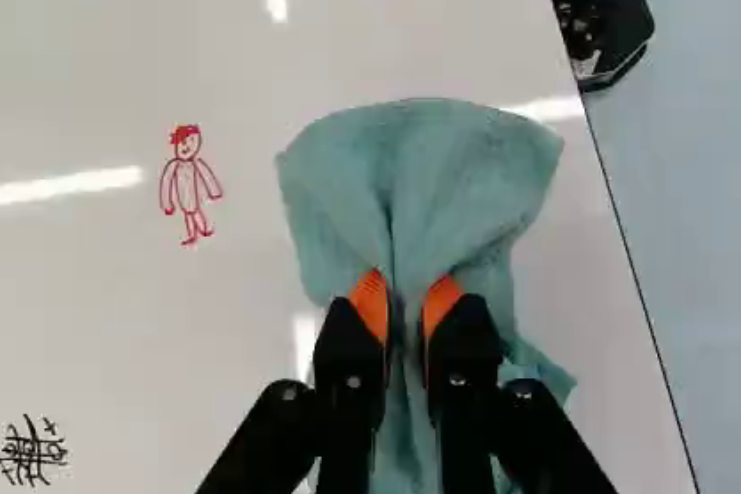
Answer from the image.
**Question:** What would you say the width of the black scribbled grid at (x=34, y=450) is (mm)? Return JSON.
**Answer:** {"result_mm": 49}

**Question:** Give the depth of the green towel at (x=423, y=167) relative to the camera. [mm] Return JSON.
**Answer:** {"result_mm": 180}

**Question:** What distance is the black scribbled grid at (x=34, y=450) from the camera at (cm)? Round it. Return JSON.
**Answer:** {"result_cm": 29}

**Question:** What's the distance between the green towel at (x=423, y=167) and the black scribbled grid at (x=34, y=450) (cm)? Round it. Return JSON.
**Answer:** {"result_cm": 34}

